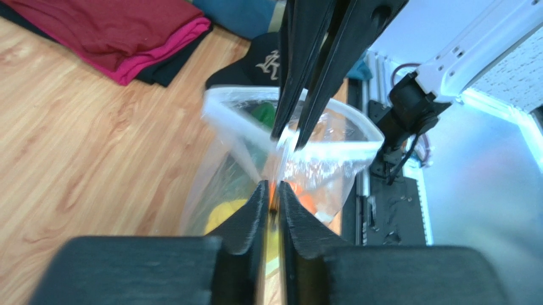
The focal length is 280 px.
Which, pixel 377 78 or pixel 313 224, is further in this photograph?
pixel 377 78

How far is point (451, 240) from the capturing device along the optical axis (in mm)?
476

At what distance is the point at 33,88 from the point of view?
392mm

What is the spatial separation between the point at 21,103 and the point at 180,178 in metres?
0.238

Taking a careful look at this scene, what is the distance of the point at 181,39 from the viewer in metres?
0.494

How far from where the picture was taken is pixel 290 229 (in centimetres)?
8.3

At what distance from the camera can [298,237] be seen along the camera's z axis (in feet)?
0.255

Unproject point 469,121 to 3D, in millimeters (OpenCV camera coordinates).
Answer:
(506, -87, 709)

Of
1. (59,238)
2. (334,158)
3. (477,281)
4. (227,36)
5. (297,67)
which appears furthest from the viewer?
(227,36)

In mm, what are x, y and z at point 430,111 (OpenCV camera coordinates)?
(250, -70, 440)

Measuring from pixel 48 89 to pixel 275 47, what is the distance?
0.356 m

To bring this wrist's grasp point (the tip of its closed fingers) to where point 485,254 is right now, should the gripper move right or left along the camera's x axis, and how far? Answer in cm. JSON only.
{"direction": "right", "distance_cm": 2.6}

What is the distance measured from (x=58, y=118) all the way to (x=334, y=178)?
39.8 cm

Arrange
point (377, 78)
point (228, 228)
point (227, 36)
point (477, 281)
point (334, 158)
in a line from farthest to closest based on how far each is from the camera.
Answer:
1. point (377, 78)
2. point (227, 36)
3. point (334, 158)
4. point (228, 228)
5. point (477, 281)

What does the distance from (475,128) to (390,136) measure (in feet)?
1.162

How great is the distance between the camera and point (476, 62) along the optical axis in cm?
37.6

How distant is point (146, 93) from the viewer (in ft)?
1.469

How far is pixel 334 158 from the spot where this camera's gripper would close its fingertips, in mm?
54

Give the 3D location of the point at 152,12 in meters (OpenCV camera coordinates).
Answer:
(-0.218, -0.253, 0.485)

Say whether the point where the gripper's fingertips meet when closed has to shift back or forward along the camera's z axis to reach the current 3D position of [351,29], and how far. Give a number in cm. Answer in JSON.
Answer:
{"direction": "back", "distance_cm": 2.5}

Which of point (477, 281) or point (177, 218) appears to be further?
point (177, 218)

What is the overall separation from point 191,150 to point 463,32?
0.428m

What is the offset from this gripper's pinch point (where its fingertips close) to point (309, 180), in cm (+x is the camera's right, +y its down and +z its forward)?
(2.3, -0.3, 2.6)

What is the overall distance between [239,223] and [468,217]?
1.898 feet

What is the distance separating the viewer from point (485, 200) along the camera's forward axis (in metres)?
0.561

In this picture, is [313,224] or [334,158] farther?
[334,158]

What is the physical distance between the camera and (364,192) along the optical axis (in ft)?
1.567
